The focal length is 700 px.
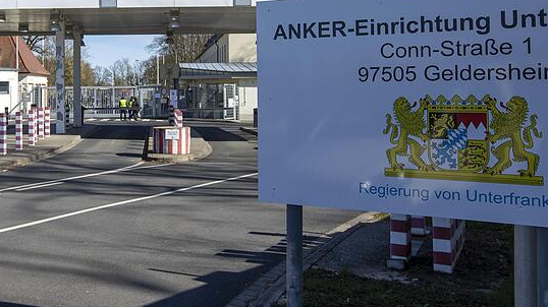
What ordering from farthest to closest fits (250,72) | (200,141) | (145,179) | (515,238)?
(250,72)
(200,141)
(145,179)
(515,238)

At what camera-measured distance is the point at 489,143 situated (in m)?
3.22

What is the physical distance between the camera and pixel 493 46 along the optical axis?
10.5ft

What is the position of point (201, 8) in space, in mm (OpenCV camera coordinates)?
(-2862, -5696, 27307)

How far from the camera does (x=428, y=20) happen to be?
10.9ft

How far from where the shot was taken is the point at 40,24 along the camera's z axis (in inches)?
1283

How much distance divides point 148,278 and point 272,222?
12.1 ft

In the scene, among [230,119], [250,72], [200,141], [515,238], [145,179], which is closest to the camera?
[515,238]

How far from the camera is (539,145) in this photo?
3.13 m

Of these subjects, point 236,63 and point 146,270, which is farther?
point 236,63

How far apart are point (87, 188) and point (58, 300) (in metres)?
7.95

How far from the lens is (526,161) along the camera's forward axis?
3148 millimetres

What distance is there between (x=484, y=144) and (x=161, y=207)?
28.0 feet

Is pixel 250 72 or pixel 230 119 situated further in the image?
pixel 230 119

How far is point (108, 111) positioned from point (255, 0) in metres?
37.9

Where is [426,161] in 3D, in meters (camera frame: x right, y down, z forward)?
(0.71, 0.04, 3.33)

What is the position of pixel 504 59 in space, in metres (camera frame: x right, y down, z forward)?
(1.03, -0.42, 3.19)

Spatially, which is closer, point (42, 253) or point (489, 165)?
point (489, 165)

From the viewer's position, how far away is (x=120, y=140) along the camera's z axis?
92.0 feet

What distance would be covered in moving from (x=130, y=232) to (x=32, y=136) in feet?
50.5

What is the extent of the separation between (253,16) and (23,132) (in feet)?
38.6

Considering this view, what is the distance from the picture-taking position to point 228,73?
1837 inches

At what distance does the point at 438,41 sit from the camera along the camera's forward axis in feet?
10.8
